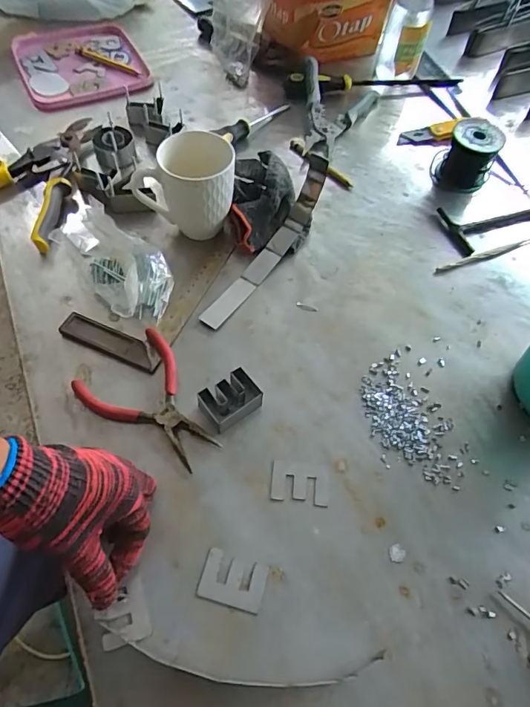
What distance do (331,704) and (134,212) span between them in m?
0.553

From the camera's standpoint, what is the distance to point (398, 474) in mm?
447

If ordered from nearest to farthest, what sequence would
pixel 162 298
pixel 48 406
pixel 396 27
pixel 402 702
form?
pixel 402 702, pixel 48 406, pixel 162 298, pixel 396 27

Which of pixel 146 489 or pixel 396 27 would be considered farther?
pixel 396 27

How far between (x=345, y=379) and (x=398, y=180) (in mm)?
349

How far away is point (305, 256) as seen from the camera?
58.2 centimetres

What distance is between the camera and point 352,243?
601mm

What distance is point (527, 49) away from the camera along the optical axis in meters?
0.825

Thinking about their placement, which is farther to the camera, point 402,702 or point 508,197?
point 508,197

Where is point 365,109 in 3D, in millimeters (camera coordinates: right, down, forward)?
(162, -393, 753)

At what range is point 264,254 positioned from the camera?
575mm

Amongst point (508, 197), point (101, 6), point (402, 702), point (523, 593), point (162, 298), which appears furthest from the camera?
point (101, 6)

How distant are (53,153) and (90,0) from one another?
0.391 m

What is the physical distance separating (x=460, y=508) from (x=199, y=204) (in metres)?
0.410

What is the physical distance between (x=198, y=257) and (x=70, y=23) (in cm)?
56.4

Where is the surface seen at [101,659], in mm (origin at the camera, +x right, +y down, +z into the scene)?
(-127, 237, 362)

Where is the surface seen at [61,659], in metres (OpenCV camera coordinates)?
(-0.428, 0.645, 0.985)

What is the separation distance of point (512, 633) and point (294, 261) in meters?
0.430

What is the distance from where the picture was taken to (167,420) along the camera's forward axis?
0.452m

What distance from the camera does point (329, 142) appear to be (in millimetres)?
690

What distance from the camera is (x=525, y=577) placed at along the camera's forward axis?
40.8cm

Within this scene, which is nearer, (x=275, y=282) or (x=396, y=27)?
(x=275, y=282)

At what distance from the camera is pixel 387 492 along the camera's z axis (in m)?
0.436
